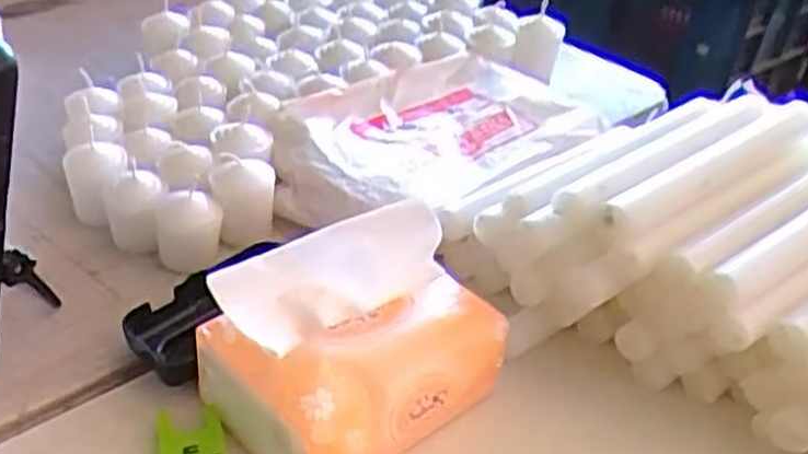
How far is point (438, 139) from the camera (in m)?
0.56
